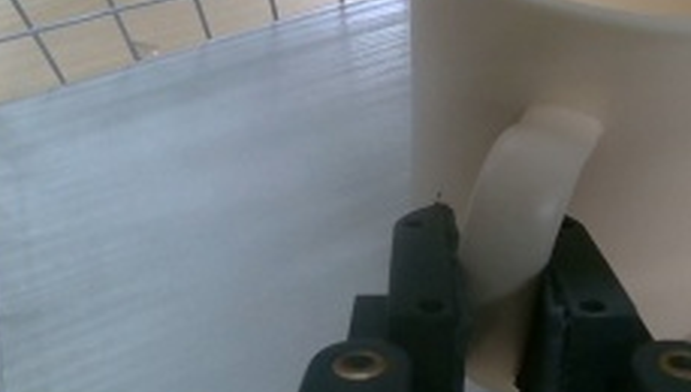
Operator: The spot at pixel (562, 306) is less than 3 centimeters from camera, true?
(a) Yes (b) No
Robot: (b)
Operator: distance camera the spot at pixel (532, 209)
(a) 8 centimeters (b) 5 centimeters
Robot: (a)
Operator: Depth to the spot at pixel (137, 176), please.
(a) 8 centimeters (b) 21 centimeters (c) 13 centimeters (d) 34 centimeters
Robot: (b)
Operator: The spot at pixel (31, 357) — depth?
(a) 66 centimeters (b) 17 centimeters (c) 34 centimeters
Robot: (b)
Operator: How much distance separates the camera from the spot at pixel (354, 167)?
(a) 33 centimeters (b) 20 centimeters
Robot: (b)
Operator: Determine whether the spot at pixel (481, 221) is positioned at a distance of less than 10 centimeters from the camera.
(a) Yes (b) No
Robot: (a)
